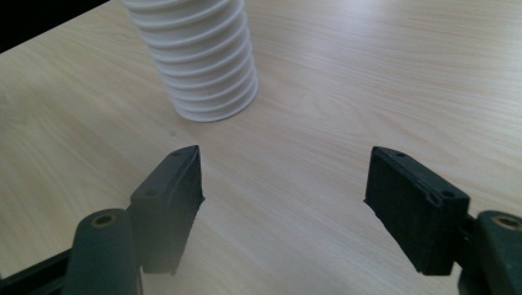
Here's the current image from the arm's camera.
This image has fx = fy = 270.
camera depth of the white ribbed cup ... 193mm.
